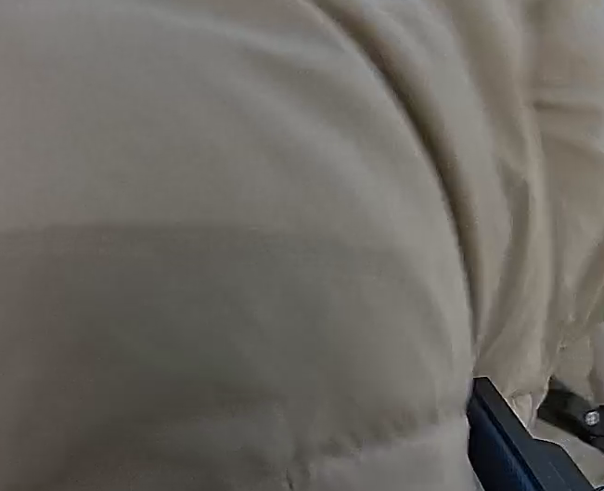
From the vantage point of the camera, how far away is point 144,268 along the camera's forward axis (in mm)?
61

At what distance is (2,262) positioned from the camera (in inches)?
2.38

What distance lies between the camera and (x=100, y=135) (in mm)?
63

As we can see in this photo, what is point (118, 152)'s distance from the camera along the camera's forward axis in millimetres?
63

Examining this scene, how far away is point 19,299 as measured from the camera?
6.0 cm

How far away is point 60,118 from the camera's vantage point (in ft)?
0.21

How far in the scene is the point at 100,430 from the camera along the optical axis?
58 mm

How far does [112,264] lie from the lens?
0.06 m

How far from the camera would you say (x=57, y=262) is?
0.06 m
